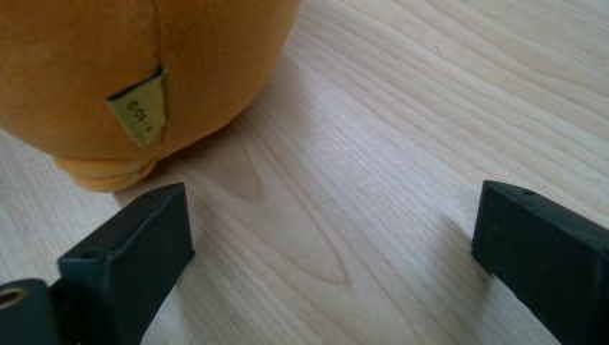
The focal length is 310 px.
Q: Estimate depth: the plush at (x=108, y=65). Give it in centimeters.
A: About 5.5 cm
Q: Estimate, in the real 3D scene, the distance from the plush at (x=108, y=65) to the point at (x=175, y=262). Give it in centimeters.
A: About 4.7 cm
Q: Range to the point at (x=489, y=263) in centimeters?
A: About 8.5 cm
Q: I'd like to know the distance between the point at (x=489, y=263) and the point at (x=115, y=249). Give it in centimeters.
A: About 9.1 cm
Q: Checking: how far is the point at (x=489, y=223) from my camera right now in centimeters?
A: About 7.9 cm
Q: Find the difference in distance from the camera, the point at (x=175, y=262) versus the point at (x=115, y=249). Give it in centimeters.
A: About 2.0 cm
Q: Quick one: depth of the point at (x=355, y=104) in centimeters?
A: About 12.5 cm
